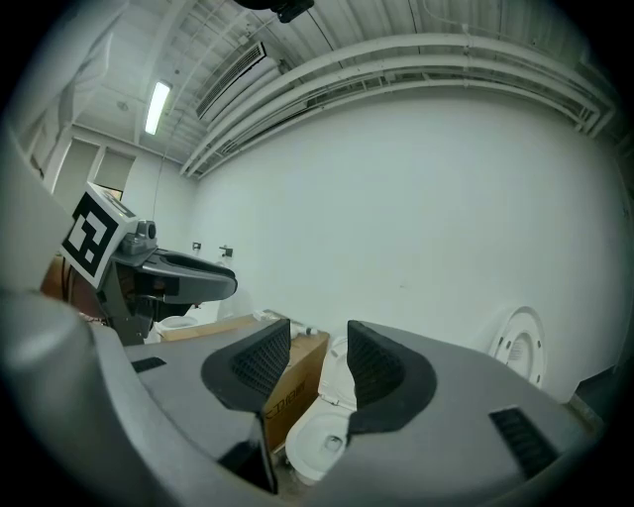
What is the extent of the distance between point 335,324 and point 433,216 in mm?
867

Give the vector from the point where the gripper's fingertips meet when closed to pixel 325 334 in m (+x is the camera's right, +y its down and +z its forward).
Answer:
(0.057, 0.497, 0.793)

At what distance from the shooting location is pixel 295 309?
1054 millimetres

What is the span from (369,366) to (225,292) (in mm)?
146

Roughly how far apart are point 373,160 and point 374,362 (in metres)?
1.131

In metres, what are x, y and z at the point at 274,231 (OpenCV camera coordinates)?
(-0.370, -0.160, 1.262)

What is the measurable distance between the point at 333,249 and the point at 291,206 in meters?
0.531

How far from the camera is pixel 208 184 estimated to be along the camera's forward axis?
2.410m

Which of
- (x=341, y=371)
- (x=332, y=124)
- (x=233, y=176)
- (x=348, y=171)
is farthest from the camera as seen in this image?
(x=233, y=176)

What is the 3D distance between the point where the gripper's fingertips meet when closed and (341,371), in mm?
745

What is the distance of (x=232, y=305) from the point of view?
1.464 m

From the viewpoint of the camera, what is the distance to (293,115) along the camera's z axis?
1282 mm

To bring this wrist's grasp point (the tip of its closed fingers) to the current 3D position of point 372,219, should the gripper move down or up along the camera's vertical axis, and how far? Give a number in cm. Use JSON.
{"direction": "up", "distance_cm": 23.8}

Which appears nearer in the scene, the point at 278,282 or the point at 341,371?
the point at 341,371

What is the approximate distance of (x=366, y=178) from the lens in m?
0.923

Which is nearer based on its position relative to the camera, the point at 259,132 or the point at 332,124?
the point at 332,124

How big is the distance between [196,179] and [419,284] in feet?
14.161

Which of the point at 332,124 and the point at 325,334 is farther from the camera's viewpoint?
the point at 332,124

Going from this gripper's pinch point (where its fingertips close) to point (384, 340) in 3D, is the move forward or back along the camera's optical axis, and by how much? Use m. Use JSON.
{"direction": "back", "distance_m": 0.030}

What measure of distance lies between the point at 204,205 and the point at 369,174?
282.1cm

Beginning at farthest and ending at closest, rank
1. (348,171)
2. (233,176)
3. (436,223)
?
(233,176)
(348,171)
(436,223)

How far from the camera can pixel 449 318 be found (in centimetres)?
59.3

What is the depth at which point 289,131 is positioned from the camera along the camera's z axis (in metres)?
1.406

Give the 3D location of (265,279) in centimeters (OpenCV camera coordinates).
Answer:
(-44.7, 25.9, 124.3)

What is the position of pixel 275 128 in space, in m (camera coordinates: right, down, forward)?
(-0.468, -1.361, 1.378)

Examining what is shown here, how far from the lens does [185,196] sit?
260.3 cm

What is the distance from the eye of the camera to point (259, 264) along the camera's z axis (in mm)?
1311
